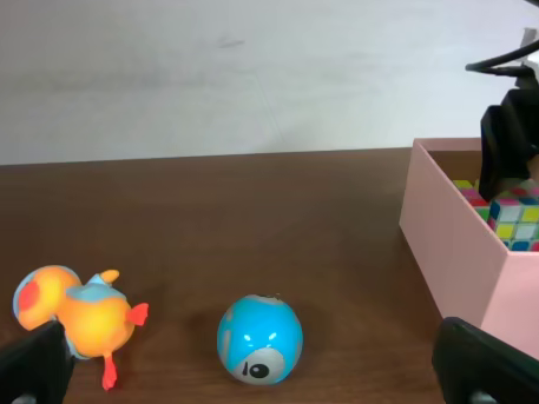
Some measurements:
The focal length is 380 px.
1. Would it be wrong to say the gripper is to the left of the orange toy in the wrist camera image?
yes
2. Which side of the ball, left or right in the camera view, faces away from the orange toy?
right
